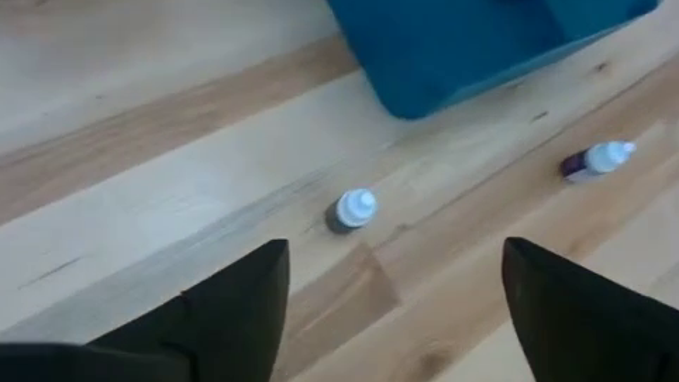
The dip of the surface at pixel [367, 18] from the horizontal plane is 85°.
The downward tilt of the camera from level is 70°.
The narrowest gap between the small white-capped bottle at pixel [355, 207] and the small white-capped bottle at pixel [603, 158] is 6 inches.
